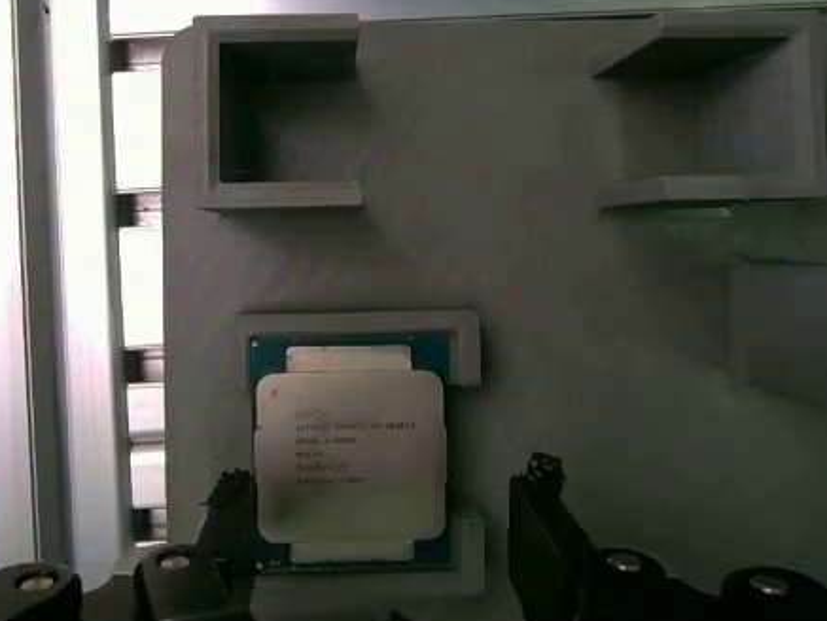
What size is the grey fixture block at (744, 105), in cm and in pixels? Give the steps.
Physical size ~ 4.7 cm
Opposite edges: (620, 112), (822, 101)
Size in pixels = sqrt((822 - 620)**2 + (112 - 101)**2) = 202 px
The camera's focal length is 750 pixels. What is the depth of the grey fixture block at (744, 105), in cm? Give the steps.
Distance from the camera = focal length * physical size / size in pixels = 750 * 4.7 / 202 = 17.5 cm
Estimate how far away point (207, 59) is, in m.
0.15
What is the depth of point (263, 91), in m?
0.19
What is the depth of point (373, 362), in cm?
17.2
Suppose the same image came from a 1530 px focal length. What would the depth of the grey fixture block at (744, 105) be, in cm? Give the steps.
Distance from the camera = focal length * physical size / size in pixels = 1530 * 4.7 / 202 = 35.6 cm
